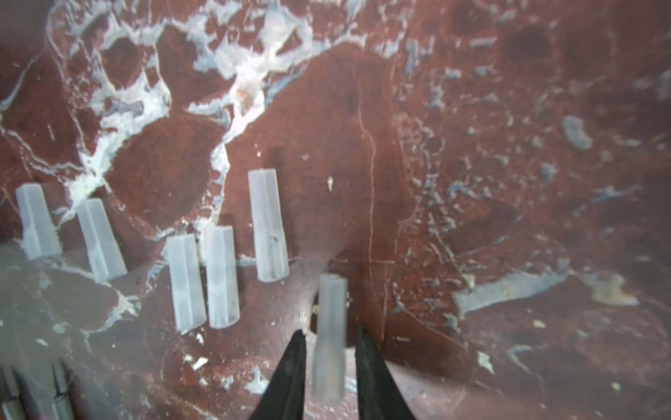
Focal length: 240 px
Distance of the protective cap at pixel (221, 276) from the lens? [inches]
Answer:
Measured from the camera, the protective cap at pixel (221, 276) is 4.0 in away.
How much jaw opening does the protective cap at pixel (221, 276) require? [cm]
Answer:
Side to side, the width of the protective cap at pixel (221, 276) is about 1.3 cm.
